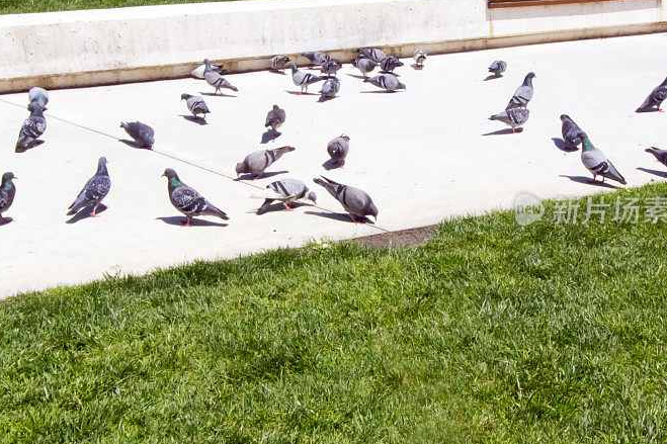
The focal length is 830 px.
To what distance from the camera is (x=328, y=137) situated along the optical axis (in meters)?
8.21

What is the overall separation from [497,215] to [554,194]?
2.70 feet

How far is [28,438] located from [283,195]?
9.57ft

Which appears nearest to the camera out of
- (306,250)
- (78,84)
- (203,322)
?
(203,322)

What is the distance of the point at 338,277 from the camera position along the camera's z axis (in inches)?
196

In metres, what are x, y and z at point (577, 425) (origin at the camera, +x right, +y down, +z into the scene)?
(1.06, 0.88, 3.61)

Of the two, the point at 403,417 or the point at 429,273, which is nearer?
the point at 403,417

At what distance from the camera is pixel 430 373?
4.00 m

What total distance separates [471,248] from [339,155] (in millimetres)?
2011

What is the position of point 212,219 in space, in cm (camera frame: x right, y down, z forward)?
(-91, -2, 620)

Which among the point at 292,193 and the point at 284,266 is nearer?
the point at 284,266

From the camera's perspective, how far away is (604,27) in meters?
12.9

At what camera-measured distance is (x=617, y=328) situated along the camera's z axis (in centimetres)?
433

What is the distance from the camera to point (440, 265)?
512 centimetres

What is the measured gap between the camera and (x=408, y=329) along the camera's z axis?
4.40m

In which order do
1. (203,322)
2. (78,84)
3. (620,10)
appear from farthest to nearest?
(620,10)
(78,84)
(203,322)

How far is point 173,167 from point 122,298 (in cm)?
267

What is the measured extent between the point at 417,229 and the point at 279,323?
1.68 metres

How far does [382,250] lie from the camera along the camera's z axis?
17.7 ft

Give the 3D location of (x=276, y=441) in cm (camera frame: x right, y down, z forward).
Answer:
(-24, 92, 351)

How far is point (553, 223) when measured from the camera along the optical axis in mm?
5754

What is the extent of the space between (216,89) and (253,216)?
4.02m

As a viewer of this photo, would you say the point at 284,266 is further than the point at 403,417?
Yes
